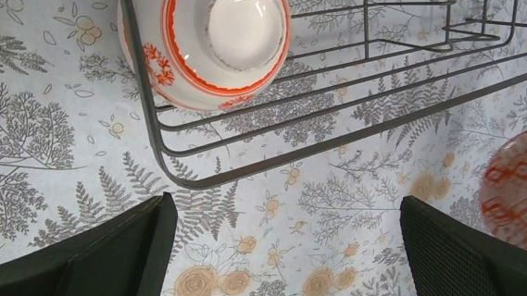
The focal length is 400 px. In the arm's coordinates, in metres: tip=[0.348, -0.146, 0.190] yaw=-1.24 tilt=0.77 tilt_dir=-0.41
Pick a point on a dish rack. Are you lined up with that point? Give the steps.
Dish rack: at (295, 103)
Where the gripper would land if lowered straight down: (161, 113)
Offset right in the picture: about 0.123 m
Offset up in the picture: about -0.011 m (as if seen from straight overhead; perspective puts the point's pixel above the landing spot)
Picture right, in the arm's axes = (cos(yaw), sin(yaw)) = (cos(-1.24), sin(-1.24)) = (0.325, -0.946)
Picture up, in the arm's axes = (-sin(yaw), cos(yaw)) = (0.946, 0.325)
Move = offset right * picture right + offset up * picture up = 0.123 * (0.325, -0.946) + (-0.011) * (0.946, 0.325) = (0.030, -0.120) m
Target = tip + move = (0.348, -0.146) + (0.030, -0.120) = (0.378, -0.266) m
Length of the move = sqrt(0.030^2 + (-0.120)^2) = 0.124 m
Lined up (within 0.02 m)? 0.124 >= 0.02, so no
